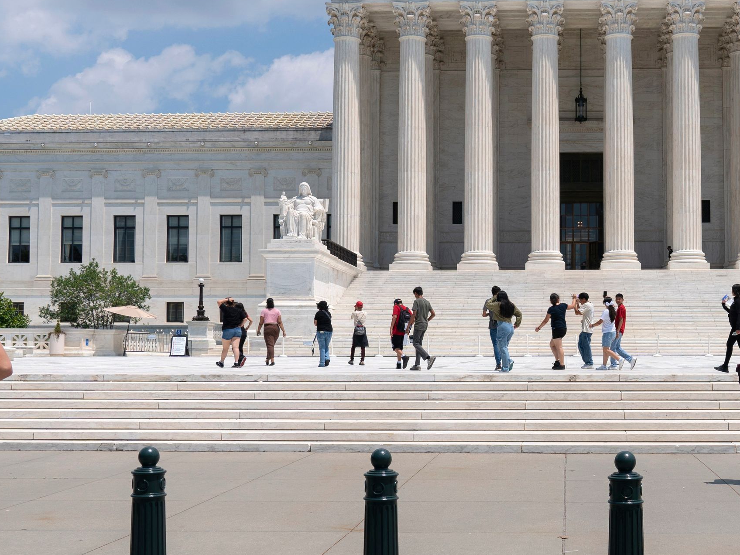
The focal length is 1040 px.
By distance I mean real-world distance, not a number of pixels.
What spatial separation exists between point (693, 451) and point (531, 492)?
14.5 feet

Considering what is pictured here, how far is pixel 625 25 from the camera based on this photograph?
41.3 m

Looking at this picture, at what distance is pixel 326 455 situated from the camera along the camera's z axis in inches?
612

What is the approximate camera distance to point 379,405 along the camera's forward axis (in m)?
17.7

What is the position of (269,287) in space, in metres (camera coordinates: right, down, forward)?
(-3.31, 0.36, 36.07)

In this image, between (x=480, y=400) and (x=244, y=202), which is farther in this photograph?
(x=244, y=202)

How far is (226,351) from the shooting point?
2602 centimetres

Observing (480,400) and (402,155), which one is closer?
(480,400)

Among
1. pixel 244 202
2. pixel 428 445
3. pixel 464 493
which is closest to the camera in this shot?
pixel 464 493

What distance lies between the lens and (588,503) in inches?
415

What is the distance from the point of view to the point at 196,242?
60925 mm

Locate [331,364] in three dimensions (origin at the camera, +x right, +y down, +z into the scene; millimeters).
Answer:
(-937, 2248, 27263)

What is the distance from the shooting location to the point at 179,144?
61266 mm

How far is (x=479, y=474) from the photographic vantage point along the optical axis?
1304 cm

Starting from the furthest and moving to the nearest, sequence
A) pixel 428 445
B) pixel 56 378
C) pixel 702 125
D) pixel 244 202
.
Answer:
pixel 244 202 > pixel 702 125 > pixel 56 378 > pixel 428 445

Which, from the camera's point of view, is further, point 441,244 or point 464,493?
point 441,244

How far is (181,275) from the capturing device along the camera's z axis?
61.3m

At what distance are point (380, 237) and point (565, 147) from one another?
32.5ft

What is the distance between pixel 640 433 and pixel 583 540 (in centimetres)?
718

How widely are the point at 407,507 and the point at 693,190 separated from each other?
32.8 m

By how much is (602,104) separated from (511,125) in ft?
14.7

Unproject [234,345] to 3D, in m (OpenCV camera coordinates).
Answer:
(-3.53, 1.82, 28.45)

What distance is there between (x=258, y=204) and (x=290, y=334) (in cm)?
2610
